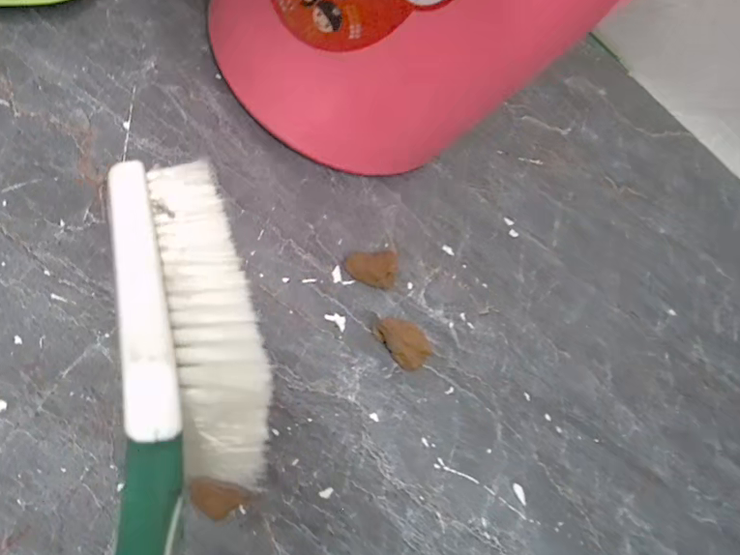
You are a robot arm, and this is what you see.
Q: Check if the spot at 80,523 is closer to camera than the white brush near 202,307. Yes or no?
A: no
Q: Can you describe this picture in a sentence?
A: A brush with pale bristles and a green and white handle rests on a grey marbled surface near some brown lumps, white scraps and a pink object.
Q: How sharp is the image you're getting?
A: It's somewhat soft and blurry, though the main objects are still easy to make out.
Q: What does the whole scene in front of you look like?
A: I'm looking down at a dark grey surface with pale marble-like veins, scattered with small white scraps and a few brown lumps. A brush with pale bristles is on the left, touching one of the lumps. At the top there is a pink object with a red printed picture on it, and a pale surface shows in the top right corner.
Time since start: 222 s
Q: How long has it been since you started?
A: It has been 222 seconds since the start.
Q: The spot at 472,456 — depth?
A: 34.1 centimetres
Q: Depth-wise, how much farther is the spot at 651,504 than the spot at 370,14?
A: 10.2 centimetres
